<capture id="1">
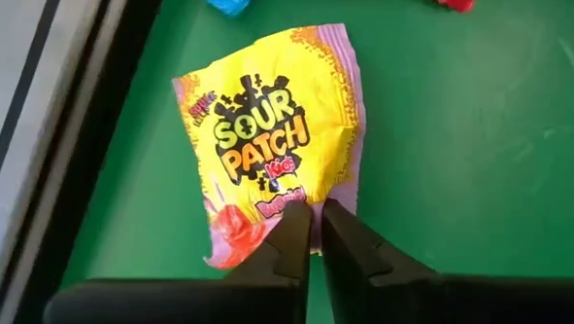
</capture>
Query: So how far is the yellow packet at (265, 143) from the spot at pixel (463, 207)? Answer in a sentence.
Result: From the yellow packet at (265, 143) to the spot at pixel (463, 207) it is 7.1 centimetres.
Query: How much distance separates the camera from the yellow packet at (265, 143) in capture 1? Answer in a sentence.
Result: The range from the camera to the yellow packet at (265, 143) in capture 1 is 11.0 centimetres.
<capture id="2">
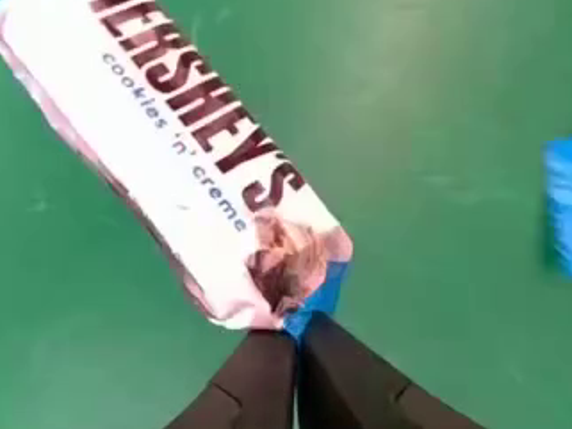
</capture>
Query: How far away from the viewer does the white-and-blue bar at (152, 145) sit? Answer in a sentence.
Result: The z-distance from the camera to the white-and-blue bar at (152, 145) is 8.7 centimetres.
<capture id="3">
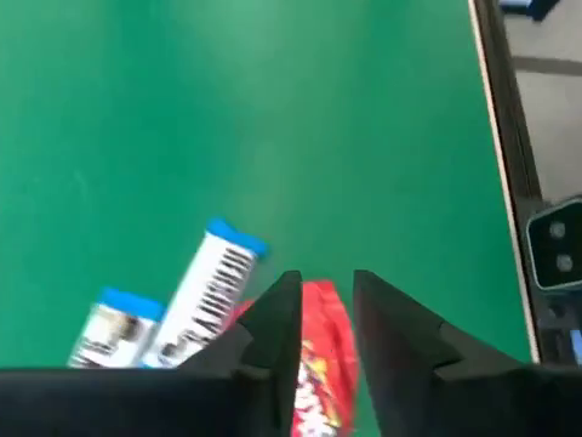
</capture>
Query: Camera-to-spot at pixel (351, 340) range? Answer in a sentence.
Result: The distance between the lens and the spot at pixel (351, 340) is 19.9 centimetres.
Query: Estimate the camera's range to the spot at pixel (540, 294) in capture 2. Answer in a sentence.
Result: The distance between the lens and the spot at pixel (540, 294) in capture 2 is 14.6 centimetres.
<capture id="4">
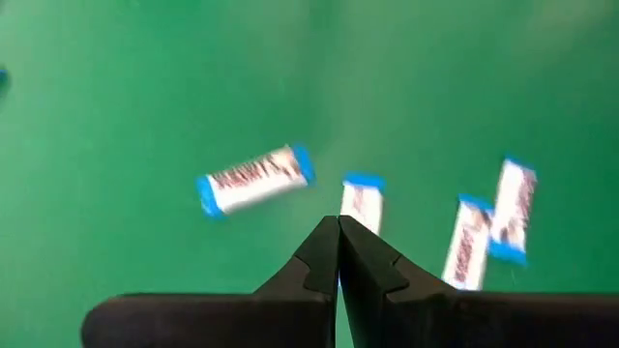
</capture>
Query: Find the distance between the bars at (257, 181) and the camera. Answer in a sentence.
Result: The camera is separated from the bars at (257, 181) by 25.7 centimetres.
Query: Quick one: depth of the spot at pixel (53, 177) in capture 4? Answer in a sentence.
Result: The spot at pixel (53, 177) in capture 4 sits 24.5 centimetres from the camera.
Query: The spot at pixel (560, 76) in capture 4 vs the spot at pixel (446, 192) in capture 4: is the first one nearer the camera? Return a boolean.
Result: false
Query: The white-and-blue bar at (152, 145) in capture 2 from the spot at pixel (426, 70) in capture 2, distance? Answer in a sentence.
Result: Taking depth into account, the white-and-blue bar at (152, 145) in capture 2 and the spot at pixel (426, 70) in capture 2 are 7.7 centimetres apart.
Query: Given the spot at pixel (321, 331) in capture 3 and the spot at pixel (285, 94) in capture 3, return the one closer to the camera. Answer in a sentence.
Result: Comparing how far the spot at pixel (321, 331) in capture 3 and the spot at pixel (285, 94) in capture 3 are from the camera, the nearer is the spot at pixel (321, 331) in capture 3.
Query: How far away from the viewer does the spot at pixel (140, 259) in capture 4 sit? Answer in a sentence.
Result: The spot at pixel (140, 259) in capture 4 has a depth from the camera of 23.9 centimetres.
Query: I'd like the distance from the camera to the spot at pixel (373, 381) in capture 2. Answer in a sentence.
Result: Along the camera's viewing axis, the spot at pixel (373, 381) in capture 2 is 7.5 centimetres out.
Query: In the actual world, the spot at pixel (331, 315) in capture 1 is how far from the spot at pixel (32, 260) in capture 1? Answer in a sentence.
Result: Measured in 3D, the distance from the spot at pixel (331, 315) in capture 1 to the spot at pixel (32, 260) in capture 1 is 13.1 centimetres.
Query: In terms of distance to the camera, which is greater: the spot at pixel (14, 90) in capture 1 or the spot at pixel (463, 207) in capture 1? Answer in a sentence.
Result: Out of the spot at pixel (14, 90) in capture 1 and the spot at pixel (463, 207) in capture 1, the one further from the camera is the spot at pixel (14, 90) in capture 1.
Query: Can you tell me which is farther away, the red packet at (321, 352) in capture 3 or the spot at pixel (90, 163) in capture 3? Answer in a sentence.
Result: Of the red packet at (321, 352) in capture 3 and the spot at pixel (90, 163) in capture 3, the more remote from the camera is the spot at pixel (90, 163) in capture 3.
